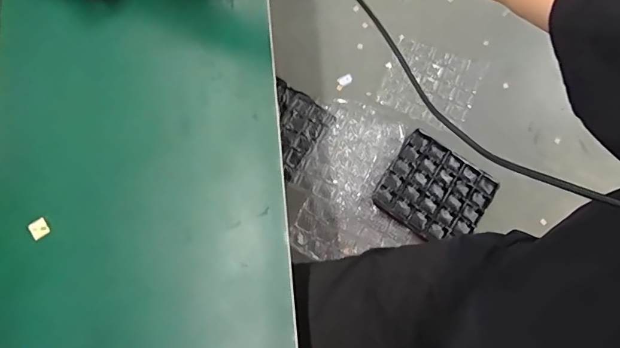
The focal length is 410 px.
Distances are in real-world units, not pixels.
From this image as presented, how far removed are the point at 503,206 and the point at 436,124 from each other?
287 millimetres

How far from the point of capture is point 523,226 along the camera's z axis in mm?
1114

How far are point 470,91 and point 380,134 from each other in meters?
0.296

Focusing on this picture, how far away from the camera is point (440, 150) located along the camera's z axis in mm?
1156

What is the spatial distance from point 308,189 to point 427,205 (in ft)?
1.058

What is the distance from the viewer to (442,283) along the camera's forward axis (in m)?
0.497

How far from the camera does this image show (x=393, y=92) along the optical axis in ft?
3.986

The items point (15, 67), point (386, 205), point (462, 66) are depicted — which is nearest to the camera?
point (15, 67)

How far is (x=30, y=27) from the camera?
44.5cm

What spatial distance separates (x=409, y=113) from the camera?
118.4 centimetres

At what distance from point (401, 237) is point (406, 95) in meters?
0.412

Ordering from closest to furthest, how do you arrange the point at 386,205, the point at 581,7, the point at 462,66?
the point at 581,7, the point at 386,205, the point at 462,66

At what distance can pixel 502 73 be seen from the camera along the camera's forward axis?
118.1 cm

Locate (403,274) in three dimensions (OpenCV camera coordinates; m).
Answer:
(0.115, 0.125, 0.512)

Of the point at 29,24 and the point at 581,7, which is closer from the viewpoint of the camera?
the point at 581,7

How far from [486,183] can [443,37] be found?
1.446 ft

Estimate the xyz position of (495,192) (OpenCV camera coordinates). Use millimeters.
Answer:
(508, 52, 1132)

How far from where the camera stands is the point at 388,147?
1.155 m

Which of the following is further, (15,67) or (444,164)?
(444,164)

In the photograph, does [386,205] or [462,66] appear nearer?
[386,205]

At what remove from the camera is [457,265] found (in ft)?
1.655

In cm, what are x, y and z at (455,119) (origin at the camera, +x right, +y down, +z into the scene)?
(42.1, -15.7, 120.1)

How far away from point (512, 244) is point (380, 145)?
67.4 cm
